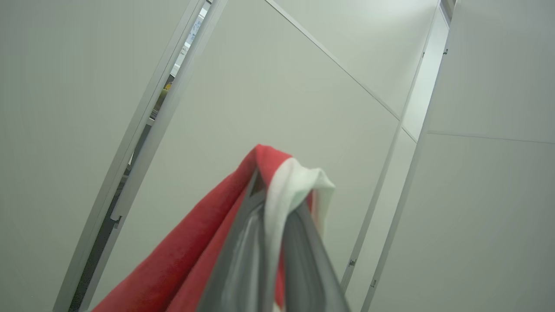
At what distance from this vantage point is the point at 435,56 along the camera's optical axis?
44.87 inches

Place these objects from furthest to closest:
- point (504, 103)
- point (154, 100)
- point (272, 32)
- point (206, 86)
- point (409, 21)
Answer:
point (409, 21)
point (504, 103)
point (272, 32)
point (206, 86)
point (154, 100)

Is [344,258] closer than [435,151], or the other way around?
[435,151]

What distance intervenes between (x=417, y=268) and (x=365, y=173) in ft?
1.471

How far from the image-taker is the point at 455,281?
0.770 meters

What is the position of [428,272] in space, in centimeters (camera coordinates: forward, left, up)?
(80.3, -59.9, -46.4)

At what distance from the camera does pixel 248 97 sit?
657 mm

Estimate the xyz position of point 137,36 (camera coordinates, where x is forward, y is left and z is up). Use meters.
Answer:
(0.485, 0.323, 0.278)

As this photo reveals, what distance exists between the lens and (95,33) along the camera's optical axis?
1.449 feet

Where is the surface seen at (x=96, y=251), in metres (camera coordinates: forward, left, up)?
(0.508, 0.444, -0.242)

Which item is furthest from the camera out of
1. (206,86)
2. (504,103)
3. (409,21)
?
(409,21)

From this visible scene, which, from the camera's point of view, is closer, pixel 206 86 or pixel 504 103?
pixel 206 86

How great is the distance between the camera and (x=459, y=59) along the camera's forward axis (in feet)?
2.983

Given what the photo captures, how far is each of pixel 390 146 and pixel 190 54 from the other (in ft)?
3.439

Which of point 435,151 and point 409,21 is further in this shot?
point 409,21

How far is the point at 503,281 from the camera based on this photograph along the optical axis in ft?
2.180

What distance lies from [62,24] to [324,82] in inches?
29.24

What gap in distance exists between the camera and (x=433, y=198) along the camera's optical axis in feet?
2.799

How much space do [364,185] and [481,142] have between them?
0.498 m

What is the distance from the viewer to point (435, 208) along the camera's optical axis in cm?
83.5

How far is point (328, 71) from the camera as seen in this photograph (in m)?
0.814

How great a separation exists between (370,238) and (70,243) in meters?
1.193

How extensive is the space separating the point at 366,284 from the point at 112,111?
4.226ft
